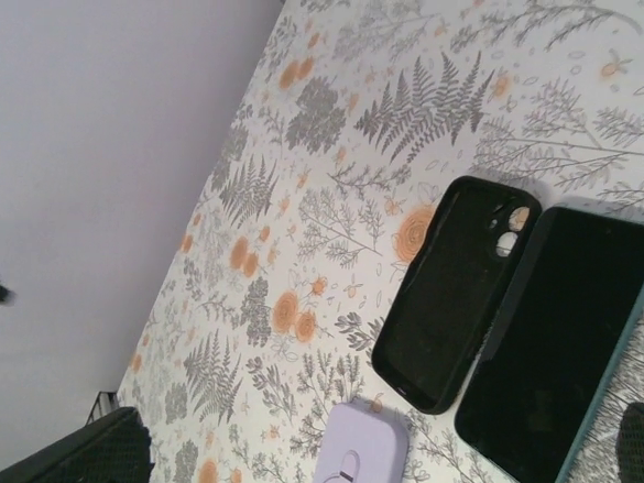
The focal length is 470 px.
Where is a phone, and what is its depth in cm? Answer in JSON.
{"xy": [593, 253], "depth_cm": 24.6}
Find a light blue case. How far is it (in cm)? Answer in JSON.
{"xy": [522, 272], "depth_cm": 27.5}
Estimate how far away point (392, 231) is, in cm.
38.1
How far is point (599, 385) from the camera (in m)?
0.228
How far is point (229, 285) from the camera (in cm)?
56.5
